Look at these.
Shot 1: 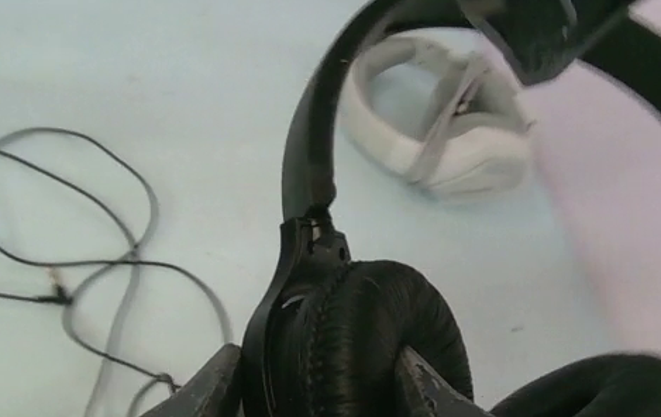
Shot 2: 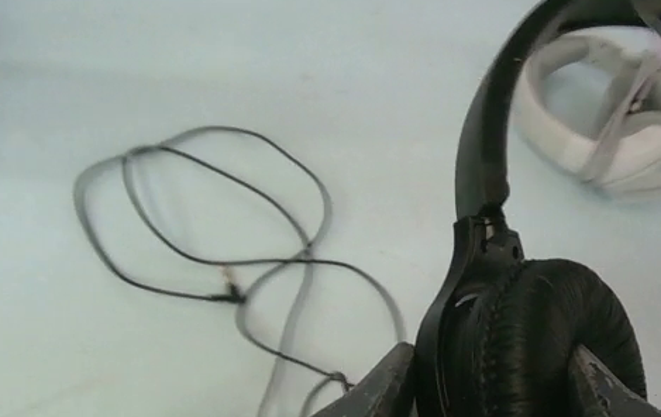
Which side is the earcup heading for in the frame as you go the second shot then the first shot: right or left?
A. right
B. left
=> B. left
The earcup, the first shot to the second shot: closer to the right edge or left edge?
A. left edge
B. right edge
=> B. right edge
